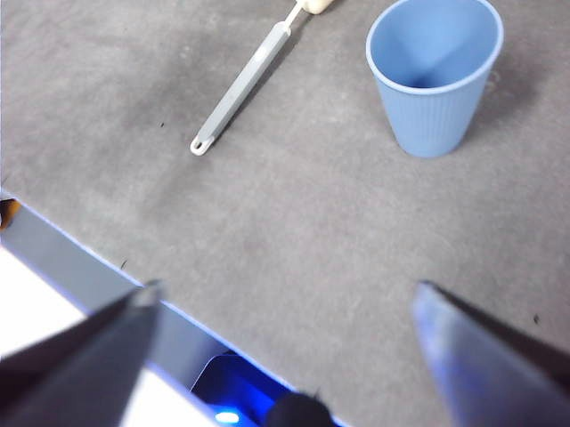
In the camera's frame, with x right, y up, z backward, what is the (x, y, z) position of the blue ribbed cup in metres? (0.106, 0.123, -0.305)
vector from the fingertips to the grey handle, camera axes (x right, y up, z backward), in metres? (-0.014, 0.208, -0.282)
